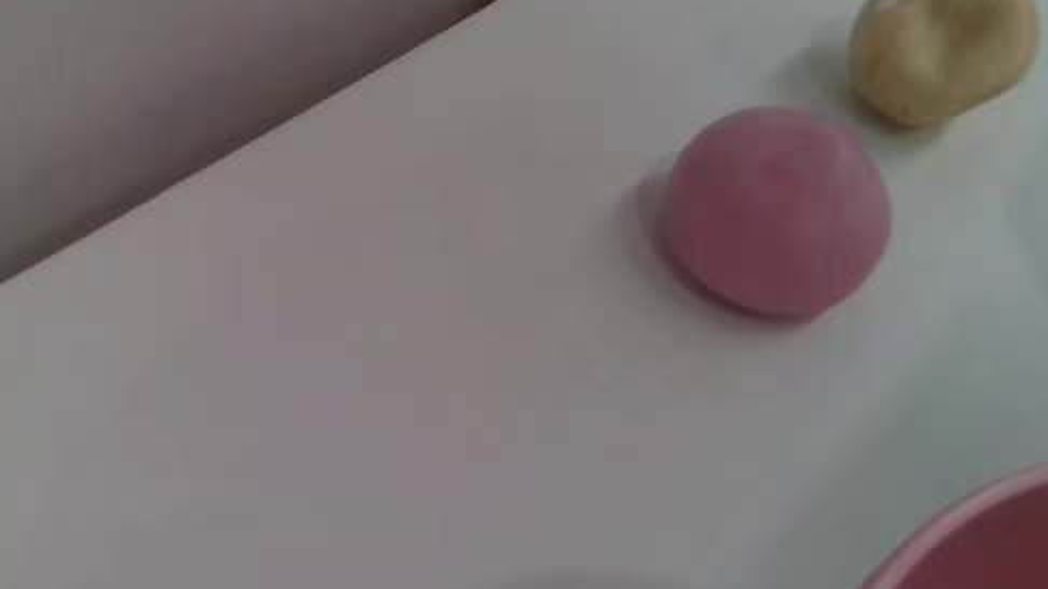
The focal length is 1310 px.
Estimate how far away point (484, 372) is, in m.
0.364
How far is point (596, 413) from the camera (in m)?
0.361
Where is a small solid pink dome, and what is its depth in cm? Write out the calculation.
Location: (777, 203)
Edge pixels: (677, 160), (877, 260)
Apparent span = sqrt((877 - 677)**2 + (260 - 160)**2) = 224 px
Physical span ~ 6.4 cm
Distance from the camera = focal length * physical span / apparent span = 1310 * 6.4 / 224 = 37.4 cm
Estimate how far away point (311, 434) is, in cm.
34.2
